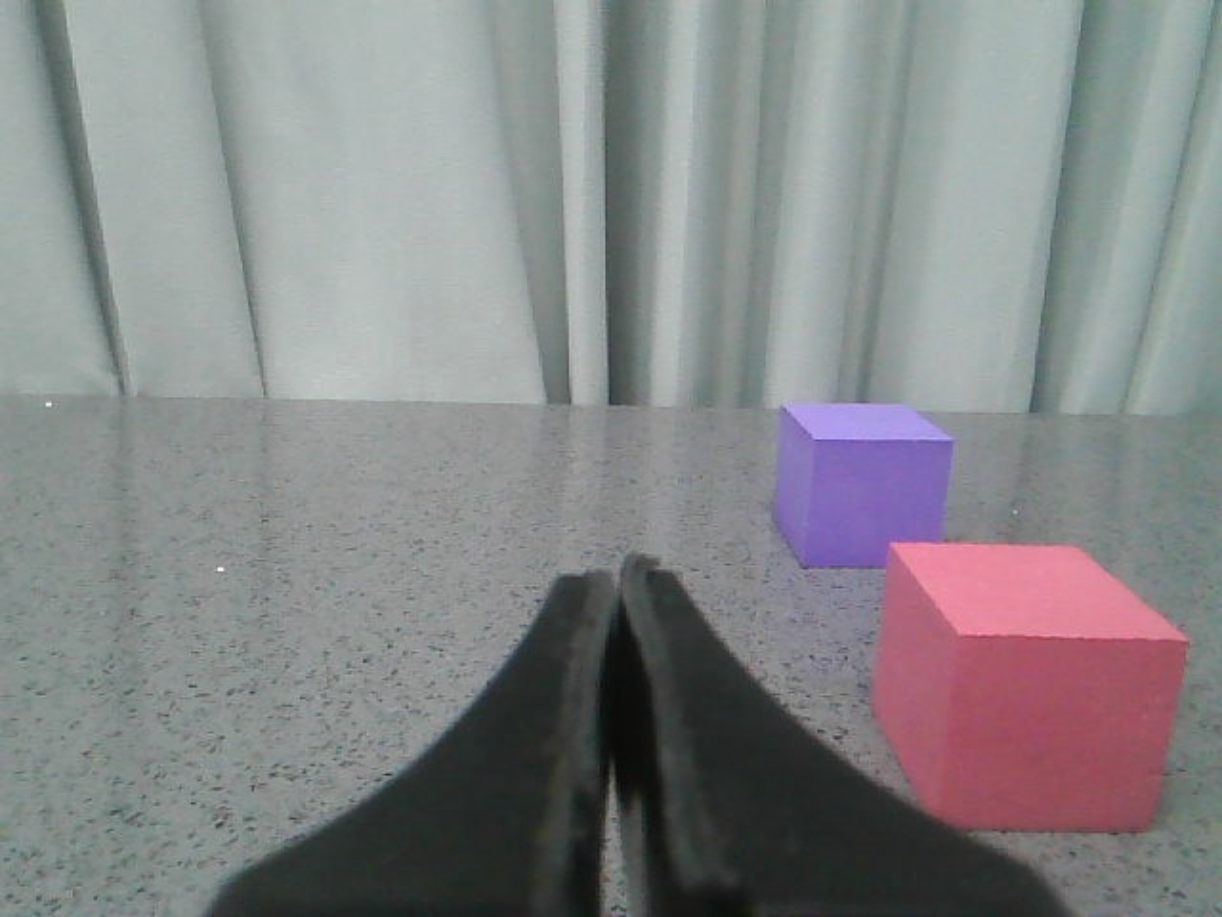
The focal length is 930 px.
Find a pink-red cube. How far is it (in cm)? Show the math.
Position in the image: (1022, 681)
Edges: (873, 684), (1180, 690)
Span in pixels = √((1180 − 873)² + (690 − 684)²) = 307 px
Real span ≈ 8.7 cm
Distance = focal length × real span / span in pixels = 930 × 8.7 / 307 = 26.4 cm
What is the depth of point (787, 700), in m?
0.312
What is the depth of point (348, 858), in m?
0.060
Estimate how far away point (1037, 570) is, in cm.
27.7
